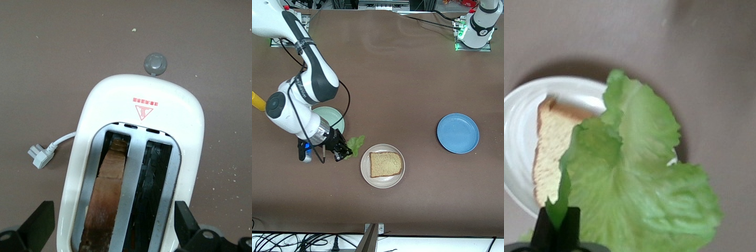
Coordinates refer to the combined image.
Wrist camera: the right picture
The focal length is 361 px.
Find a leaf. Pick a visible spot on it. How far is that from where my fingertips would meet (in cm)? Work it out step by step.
Where the fingertips would meet: pixel (561, 229), depth ≈ 16.4 cm
Leaf: pixel (643, 185), depth ≈ 20.9 cm
Forward = object depth − fingertip depth = 20.9 − 16.4 = 4.5 cm
Right of the fingertips ≈ 4.5 cm
Down from the fingertips ≈ -0.9 cm
Straight-line distance = √(forward² + right² + down²) = √(4.5² + 4.5² + (-0.9)²) = 6.4 cm
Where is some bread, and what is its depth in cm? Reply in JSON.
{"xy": [550, 143], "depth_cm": 34.3}
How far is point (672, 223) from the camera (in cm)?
19.7
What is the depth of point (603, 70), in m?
0.332
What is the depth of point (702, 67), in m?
0.302
